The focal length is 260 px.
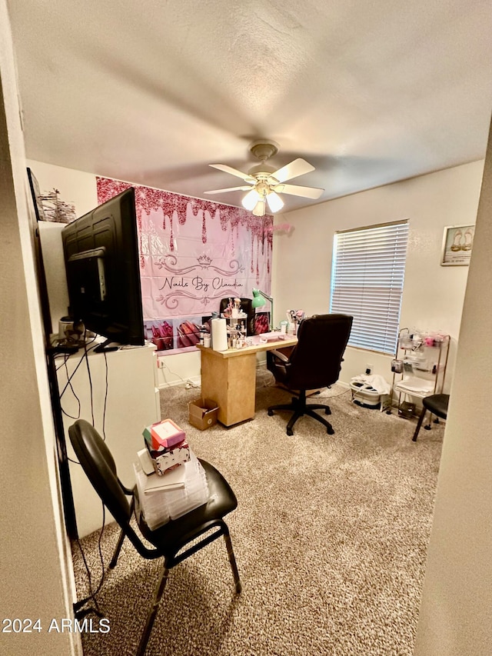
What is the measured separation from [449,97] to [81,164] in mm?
2964

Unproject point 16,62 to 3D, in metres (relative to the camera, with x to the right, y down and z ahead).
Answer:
(-1.16, -1.34, 1.30)

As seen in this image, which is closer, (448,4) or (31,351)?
(31,351)

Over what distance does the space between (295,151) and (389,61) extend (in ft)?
3.21

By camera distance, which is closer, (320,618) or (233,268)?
(320,618)

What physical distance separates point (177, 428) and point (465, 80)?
2.34 meters

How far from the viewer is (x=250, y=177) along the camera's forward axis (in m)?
2.25

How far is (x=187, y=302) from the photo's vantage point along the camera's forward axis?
3.51 metres

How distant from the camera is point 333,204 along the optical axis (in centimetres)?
347

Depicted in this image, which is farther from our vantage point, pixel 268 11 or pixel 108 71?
pixel 108 71

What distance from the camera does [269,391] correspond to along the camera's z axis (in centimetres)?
340

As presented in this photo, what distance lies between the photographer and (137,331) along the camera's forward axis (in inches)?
42.3

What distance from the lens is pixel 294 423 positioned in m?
2.56

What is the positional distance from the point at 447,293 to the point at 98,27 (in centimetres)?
321

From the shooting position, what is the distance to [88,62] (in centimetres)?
133

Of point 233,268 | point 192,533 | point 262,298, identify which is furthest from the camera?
point 233,268

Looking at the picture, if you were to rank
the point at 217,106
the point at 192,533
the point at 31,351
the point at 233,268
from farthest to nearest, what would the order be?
the point at 233,268 > the point at 217,106 > the point at 192,533 > the point at 31,351

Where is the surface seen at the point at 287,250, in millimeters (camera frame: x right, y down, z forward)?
(677, -1254, 4152)

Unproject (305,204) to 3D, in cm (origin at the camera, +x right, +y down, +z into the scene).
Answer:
(86, -177, 370)

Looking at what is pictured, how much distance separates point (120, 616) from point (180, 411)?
1764 millimetres

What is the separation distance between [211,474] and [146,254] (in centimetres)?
263

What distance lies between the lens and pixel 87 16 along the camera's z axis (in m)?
1.11

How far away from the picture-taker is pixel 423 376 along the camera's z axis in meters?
2.79
